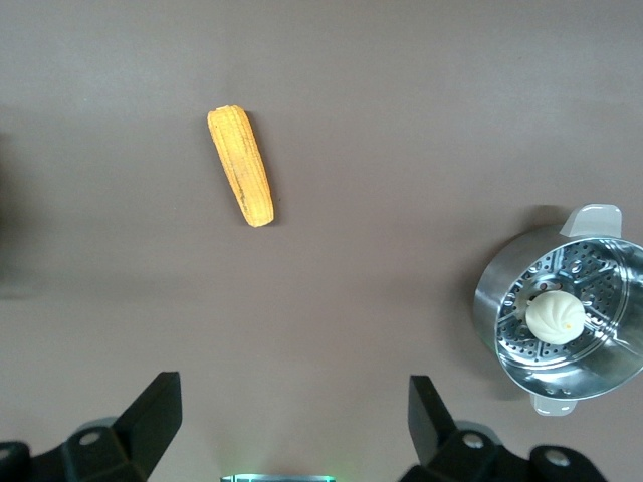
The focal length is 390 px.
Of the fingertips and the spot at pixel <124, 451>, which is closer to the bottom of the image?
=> the spot at pixel <124, 451>
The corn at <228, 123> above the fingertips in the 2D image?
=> yes
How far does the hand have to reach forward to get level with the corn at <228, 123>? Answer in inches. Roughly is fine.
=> 13 inches
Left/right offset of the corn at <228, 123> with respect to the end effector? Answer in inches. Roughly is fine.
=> 4 inches to the left
